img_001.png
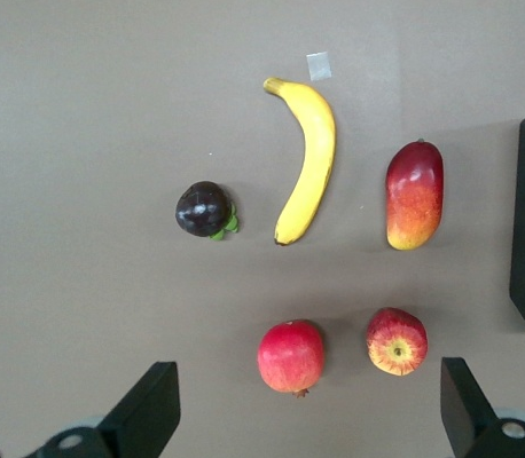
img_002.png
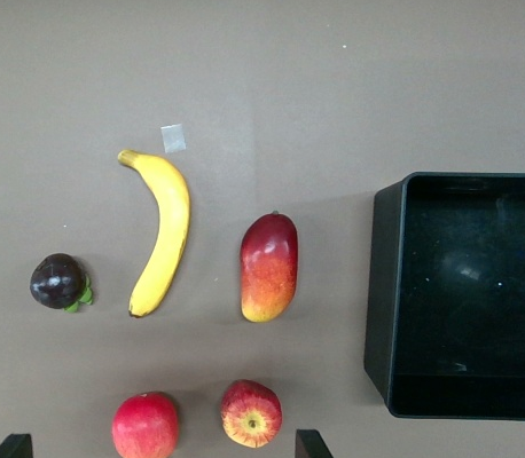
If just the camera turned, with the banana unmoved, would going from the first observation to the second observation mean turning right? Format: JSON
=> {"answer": "yes"}
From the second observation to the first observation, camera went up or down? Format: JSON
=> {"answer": "down"}
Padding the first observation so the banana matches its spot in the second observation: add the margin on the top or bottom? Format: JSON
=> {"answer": "top"}
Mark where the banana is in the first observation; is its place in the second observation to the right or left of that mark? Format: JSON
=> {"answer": "left"}
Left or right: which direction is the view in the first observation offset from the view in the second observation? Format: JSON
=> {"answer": "left"}
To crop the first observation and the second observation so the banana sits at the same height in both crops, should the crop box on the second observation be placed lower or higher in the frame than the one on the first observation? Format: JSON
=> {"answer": "lower"}
